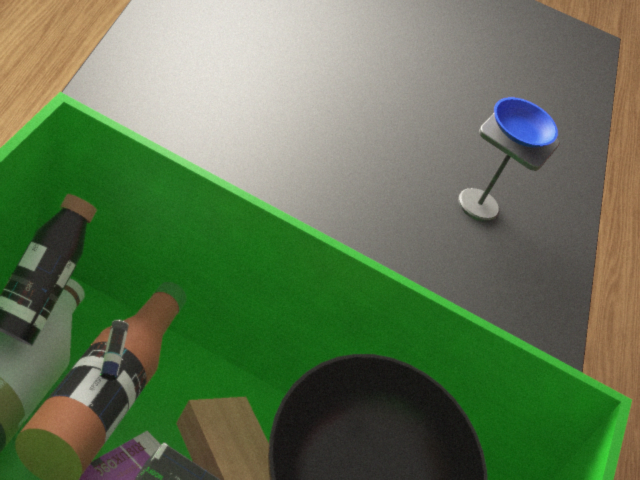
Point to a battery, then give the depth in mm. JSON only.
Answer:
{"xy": [114, 350], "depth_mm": 963}

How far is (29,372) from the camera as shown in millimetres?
1032

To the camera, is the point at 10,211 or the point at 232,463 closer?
the point at 232,463

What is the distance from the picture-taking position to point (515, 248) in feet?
4.882

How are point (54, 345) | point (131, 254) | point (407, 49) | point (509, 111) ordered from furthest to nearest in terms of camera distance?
point (407, 49) > point (509, 111) > point (131, 254) > point (54, 345)

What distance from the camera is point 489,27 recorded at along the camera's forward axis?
1831 mm

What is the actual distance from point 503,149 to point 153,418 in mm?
551

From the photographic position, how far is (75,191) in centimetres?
114.2

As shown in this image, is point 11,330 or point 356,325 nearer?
point 11,330

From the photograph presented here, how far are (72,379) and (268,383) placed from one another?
29.4 cm

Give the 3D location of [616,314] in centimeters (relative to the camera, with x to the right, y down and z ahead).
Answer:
(73.4, 18.4, 286.1)

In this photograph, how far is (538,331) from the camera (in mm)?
1398

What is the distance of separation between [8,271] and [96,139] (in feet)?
0.628

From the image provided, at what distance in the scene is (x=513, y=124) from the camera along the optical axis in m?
1.433

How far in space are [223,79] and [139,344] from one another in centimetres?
60.5

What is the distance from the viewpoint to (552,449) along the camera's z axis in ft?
3.653

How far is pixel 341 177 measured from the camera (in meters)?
1.472

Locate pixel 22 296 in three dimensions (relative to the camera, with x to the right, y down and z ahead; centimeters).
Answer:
(-25.8, 4.9, 100.2)
